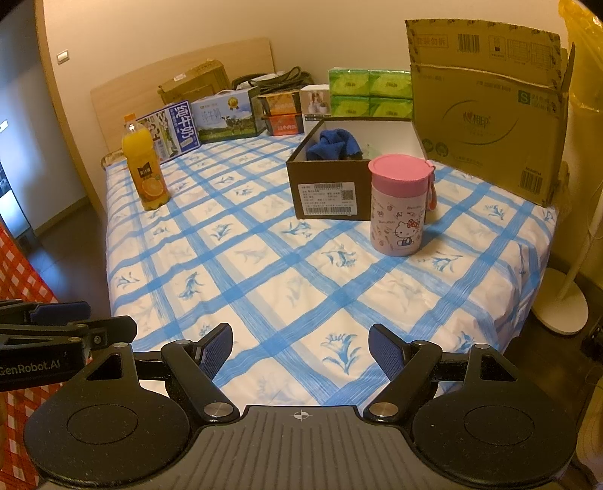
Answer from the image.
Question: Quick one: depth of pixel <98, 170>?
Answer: 1467 millimeters.

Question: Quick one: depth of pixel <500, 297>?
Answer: 329 millimeters.

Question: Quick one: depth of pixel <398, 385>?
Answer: 67 millimeters.

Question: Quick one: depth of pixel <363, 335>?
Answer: 330 millimeters.

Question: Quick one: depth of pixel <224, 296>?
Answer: 412 millimeters.

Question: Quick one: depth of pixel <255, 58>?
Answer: 1677 millimeters.

